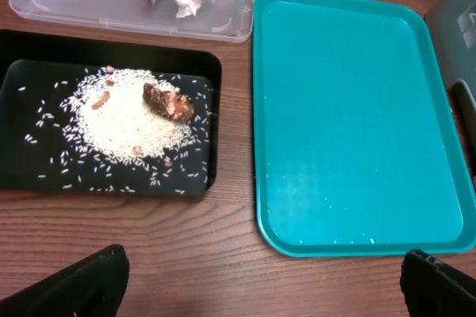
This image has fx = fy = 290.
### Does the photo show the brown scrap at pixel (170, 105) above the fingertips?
Yes.

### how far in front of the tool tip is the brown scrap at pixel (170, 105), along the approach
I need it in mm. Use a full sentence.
For the fingertips to be even with the brown scrap at pixel (170, 105), the arm must advance 273mm.

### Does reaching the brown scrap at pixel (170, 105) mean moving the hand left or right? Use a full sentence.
In this image, the brown scrap at pixel (170, 105) sits on the gripper's left.

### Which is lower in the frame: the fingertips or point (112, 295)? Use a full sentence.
Point (112, 295) is lower in the frame.

